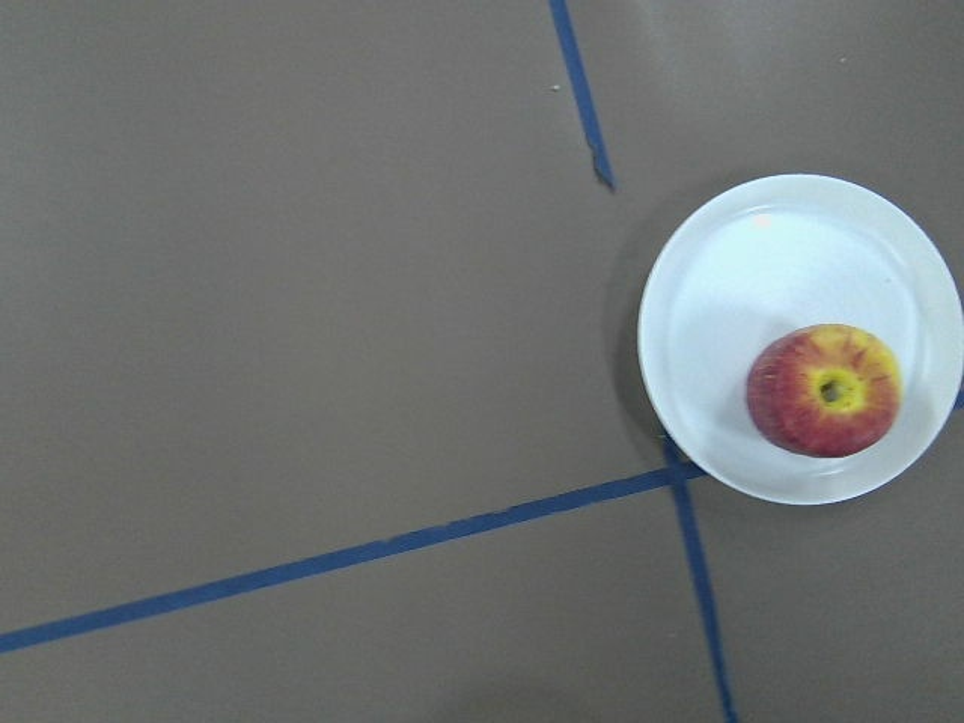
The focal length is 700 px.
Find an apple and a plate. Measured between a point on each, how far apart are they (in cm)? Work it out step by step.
Apple: at (824, 384), depth ~ 37.2 cm
Plate: at (785, 255), depth ~ 40.2 cm
Difference in the image plane ~ 7.4 cm
Depth difference = 40.2 - 37.2 = 3.0 cm
Total distance = sqrt(difference in the image plane**2 + depth difference**2) = sqrt(7.4**2 + 3.0**2) = 8.0 cm
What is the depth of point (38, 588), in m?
0.38
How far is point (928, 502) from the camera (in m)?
0.40
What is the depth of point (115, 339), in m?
0.39
